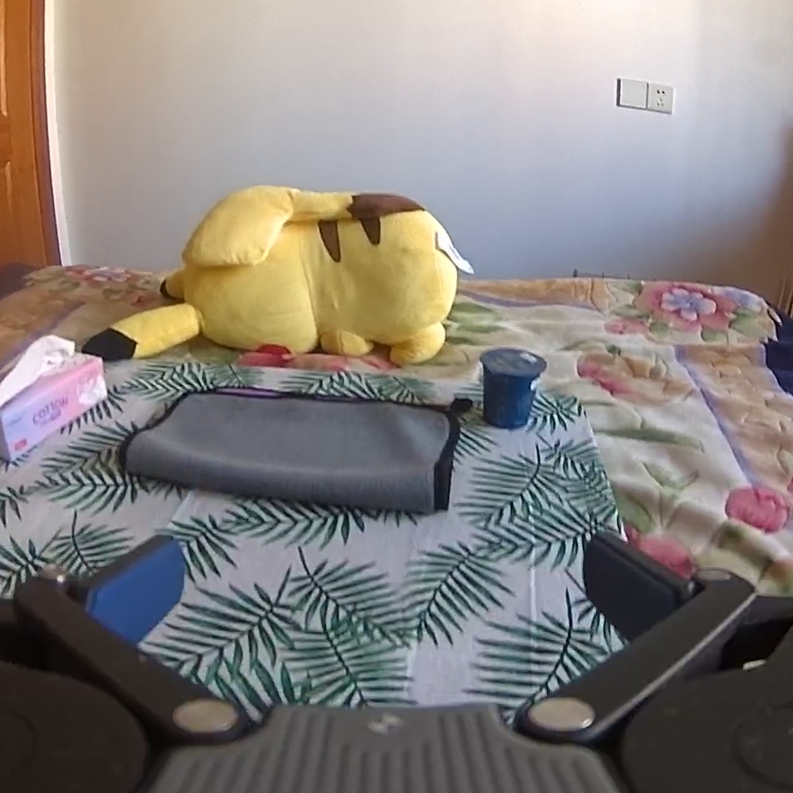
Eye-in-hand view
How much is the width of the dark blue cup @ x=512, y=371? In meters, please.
about 0.052 m

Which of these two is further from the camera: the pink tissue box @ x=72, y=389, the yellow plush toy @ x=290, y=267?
the yellow plush toy

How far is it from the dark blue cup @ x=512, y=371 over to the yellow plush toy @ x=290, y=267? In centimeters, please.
about 34.6 cm

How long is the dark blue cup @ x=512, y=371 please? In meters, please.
about 0.081 m

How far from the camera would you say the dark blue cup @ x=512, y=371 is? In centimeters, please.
about 57.5 cm

